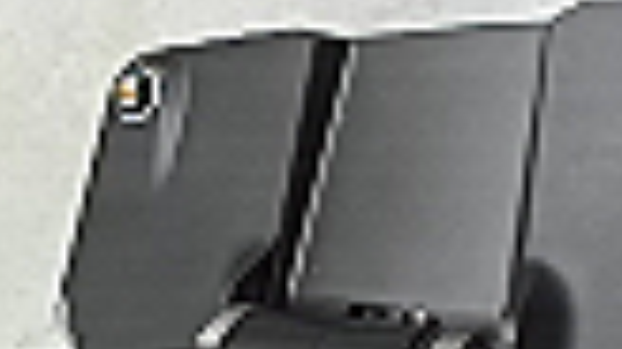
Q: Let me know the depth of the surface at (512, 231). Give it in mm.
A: 465 mm
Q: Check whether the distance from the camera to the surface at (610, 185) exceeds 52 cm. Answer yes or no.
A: no
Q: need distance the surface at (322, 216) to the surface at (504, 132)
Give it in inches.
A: 6.2 in
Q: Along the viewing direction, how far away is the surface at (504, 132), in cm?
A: 50.4 cm
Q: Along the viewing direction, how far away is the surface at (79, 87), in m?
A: 1.111 m
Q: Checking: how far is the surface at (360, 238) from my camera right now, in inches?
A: 20.7 in
